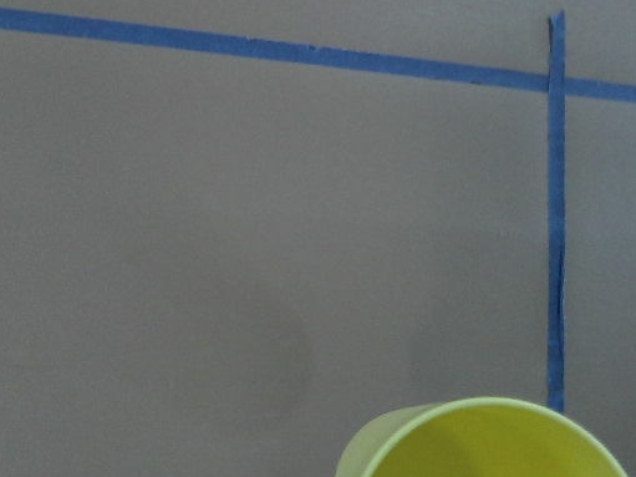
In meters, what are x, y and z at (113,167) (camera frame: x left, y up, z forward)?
(0.092, 0.032, 0.258)

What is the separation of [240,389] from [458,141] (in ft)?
0.532

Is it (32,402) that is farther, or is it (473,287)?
(473,287)

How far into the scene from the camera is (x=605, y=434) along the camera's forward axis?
30.3 cm

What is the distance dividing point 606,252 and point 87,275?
260 millimetres

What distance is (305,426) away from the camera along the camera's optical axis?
26.8 centimetres

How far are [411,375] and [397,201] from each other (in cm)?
8.5

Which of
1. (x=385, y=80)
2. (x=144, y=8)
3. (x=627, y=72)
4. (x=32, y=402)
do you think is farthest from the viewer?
(x=627, y=72)

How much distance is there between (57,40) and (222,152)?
3.49 inches

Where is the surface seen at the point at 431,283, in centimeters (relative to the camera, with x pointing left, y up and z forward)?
(-5.6, -2.2, 28.7)

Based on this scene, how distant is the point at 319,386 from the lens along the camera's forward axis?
10.68 inches

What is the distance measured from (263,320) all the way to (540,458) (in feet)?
0.415

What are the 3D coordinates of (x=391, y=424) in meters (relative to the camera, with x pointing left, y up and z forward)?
(-0.024, -0.061, 0.194)

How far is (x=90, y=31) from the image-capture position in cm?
25.9

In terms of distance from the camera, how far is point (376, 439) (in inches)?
7.44

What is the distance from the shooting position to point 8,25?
25.2 cm

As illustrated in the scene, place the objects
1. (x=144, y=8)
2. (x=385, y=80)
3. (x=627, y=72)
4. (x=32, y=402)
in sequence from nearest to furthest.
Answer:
(x=32, y=402)
(x=144, y=8)
(x=385, y=80)
(x=627, y=72)

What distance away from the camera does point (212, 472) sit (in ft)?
0.846

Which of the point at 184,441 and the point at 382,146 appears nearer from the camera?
the point at 184,441

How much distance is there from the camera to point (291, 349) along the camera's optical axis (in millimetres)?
270

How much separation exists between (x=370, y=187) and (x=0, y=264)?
170 millimetres

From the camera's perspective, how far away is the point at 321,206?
278 mm

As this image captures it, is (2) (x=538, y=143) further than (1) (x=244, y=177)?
Yes
